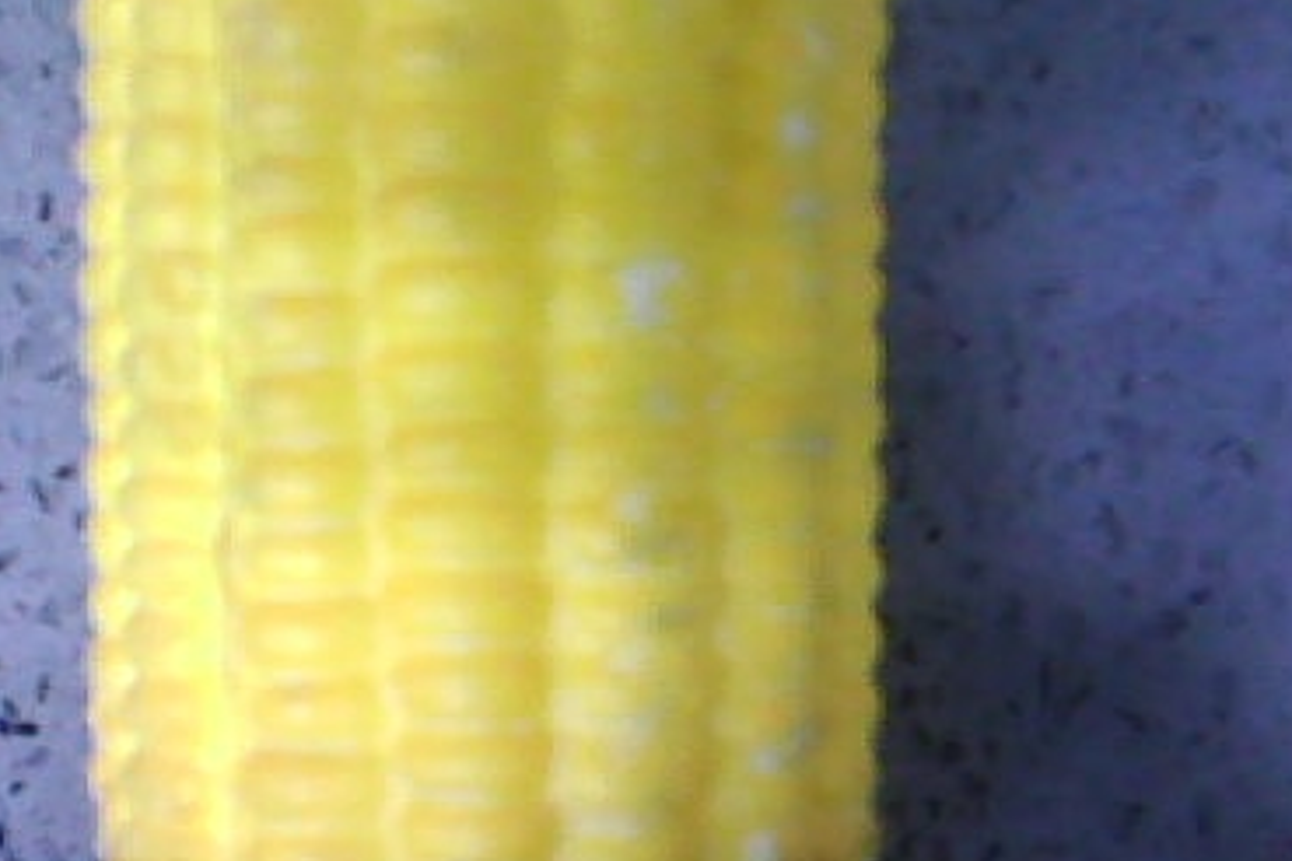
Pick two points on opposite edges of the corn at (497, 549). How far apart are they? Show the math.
Actual span ≈ 4.4 cm
Edge pixels: (96, 549), (873, 549)
Span in pixels = 873 − 96 = 777 px
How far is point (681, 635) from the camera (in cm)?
8.9
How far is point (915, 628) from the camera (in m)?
0.135
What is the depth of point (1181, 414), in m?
0.136
